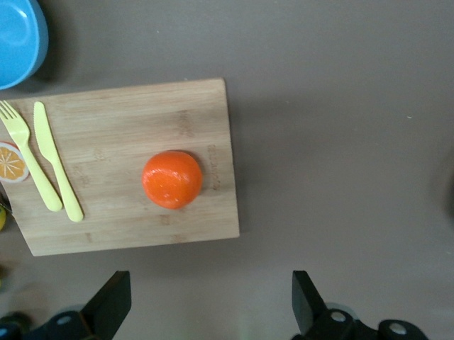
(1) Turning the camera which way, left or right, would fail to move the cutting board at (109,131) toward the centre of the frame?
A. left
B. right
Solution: B
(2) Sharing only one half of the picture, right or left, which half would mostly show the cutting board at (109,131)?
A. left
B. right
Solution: A
